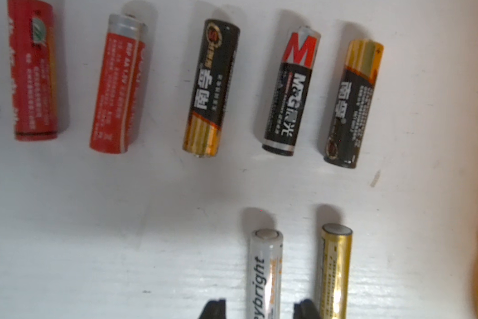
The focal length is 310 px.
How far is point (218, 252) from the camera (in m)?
0.135
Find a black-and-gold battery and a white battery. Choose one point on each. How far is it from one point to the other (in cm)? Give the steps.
Black-and-gold battery: at (219, 45), depth: about 11.3 cm
White battery: at (267, 240), depth: about 12.4 cm
Offset across the image: about 7.3 cm
Depth offset = 12.4 - 11.3 = 1.1 cm
Straight-line distance = sqrt(offset across the image^2 + depth offset^2) = sqrt(7.3^2 + 1.1^2) = 7.4 cm
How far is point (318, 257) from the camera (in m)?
0.140
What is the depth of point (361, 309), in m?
0.145
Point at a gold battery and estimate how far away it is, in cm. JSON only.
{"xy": [336, 236], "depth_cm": 12.8}
